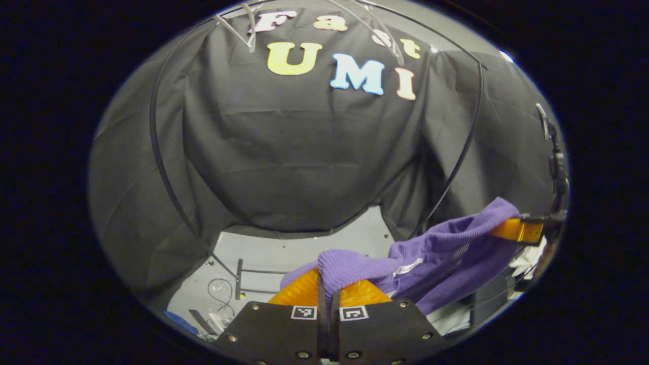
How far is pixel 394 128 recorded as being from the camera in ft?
3.476

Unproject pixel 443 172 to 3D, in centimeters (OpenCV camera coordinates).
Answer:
(83.6, -10.0, 91.3)

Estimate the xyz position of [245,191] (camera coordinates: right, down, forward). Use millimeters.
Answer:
(-530, 55, 977)

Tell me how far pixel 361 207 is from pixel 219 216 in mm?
1151

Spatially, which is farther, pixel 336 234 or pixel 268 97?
pixel 336 234

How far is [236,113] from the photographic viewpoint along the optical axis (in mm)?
740

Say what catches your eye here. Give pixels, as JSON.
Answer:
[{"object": "purple sweater", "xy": [441, 254]}]

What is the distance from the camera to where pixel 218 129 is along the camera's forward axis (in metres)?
0.747

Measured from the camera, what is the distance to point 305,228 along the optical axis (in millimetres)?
1191

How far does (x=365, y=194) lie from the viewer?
128.1cm

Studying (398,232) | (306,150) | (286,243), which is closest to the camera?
(306,150)

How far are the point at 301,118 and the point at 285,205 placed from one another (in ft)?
2.135

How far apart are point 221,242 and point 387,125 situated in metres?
1.572

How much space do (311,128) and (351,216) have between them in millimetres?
859

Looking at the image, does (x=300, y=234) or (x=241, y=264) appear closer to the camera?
(x=241, y=264)

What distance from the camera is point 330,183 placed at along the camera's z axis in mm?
1107

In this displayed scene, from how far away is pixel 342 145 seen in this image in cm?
100.7

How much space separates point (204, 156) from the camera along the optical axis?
2.585 ft
